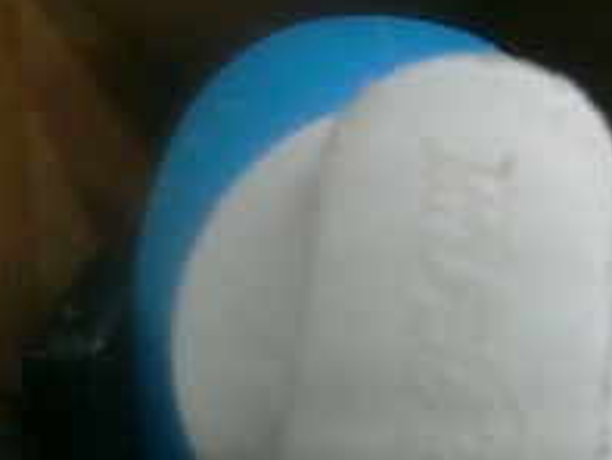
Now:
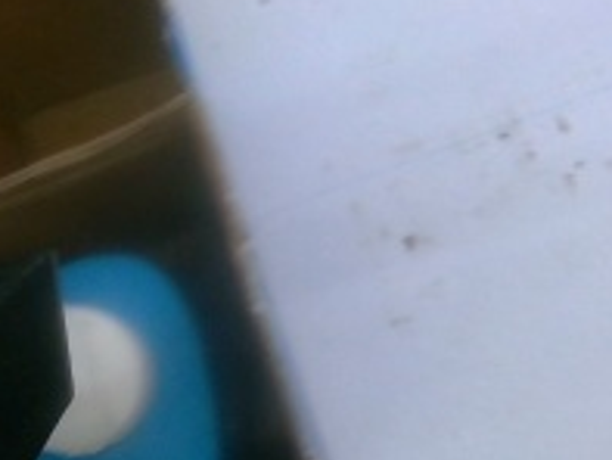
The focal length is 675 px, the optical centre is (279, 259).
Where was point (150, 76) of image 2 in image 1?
out of view
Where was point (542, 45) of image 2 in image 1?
out of view
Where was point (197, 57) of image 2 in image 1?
out of view
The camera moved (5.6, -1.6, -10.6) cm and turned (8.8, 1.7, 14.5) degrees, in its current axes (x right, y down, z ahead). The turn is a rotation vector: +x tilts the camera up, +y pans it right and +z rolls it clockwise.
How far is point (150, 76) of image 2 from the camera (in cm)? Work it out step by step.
In image 1: out of view, so can't triangulate
Estimated depth ≈ 35.2 cm
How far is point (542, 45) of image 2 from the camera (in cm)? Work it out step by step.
In image 1: out of view, so can't triangulate
Estimated depth ≈ 35.7 cm
